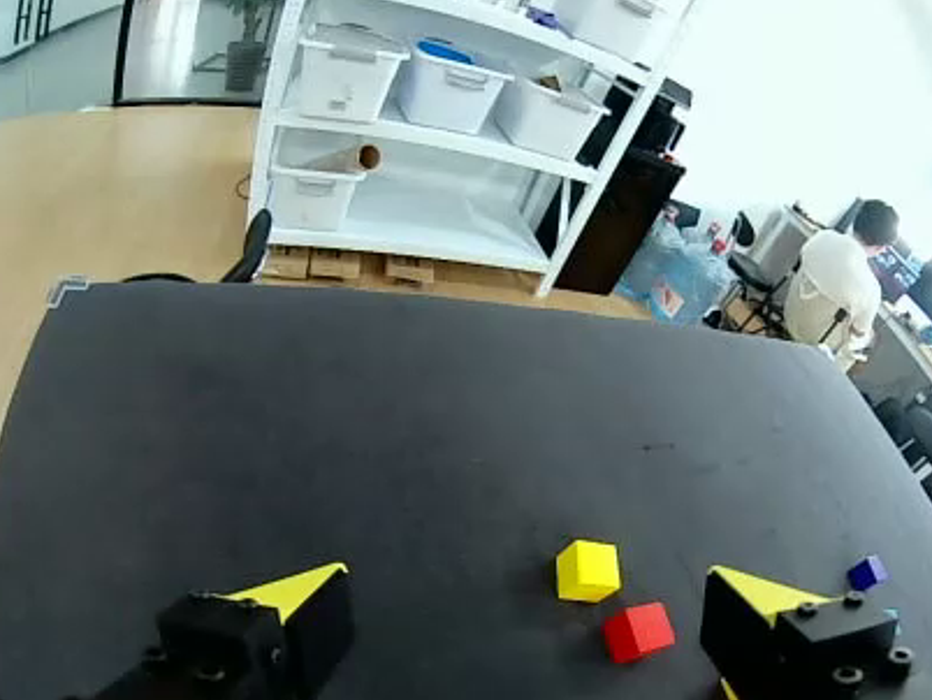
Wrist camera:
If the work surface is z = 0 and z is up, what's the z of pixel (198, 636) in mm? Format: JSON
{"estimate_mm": 190}

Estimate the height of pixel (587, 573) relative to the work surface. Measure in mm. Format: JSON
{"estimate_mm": 28}

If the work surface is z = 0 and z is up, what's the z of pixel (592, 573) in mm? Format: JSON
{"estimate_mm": 28}

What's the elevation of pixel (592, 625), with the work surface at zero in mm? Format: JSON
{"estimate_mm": 0}

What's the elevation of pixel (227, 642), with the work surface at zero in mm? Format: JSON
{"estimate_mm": 193}

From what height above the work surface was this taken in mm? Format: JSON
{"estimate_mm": 273}

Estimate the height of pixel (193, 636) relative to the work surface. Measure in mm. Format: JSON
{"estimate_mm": 189}

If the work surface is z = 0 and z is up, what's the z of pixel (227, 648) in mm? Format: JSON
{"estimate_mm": 192}

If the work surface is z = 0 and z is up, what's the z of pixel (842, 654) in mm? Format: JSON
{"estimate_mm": 228}

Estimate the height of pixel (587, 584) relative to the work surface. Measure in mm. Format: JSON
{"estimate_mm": 24}

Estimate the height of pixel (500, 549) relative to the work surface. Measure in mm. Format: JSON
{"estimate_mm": 0}

